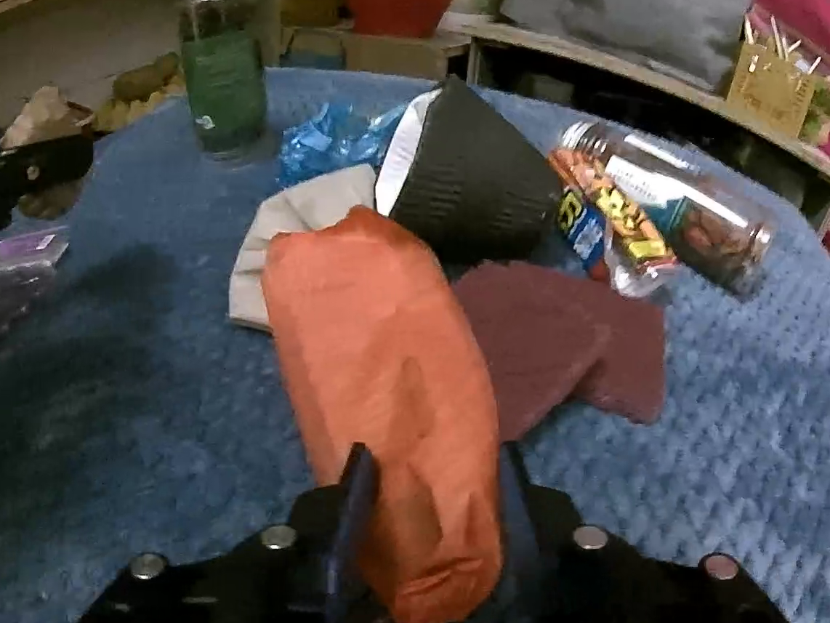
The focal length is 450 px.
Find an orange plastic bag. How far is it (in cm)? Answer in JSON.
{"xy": [379, 355], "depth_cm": 12.7}
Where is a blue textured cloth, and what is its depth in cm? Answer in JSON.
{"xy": [129, 421], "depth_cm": 13.2}
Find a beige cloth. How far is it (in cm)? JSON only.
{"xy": [315, 205], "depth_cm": 18.7}
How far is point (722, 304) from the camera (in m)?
0.216
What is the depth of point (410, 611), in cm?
9.2
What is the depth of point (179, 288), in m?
0.183
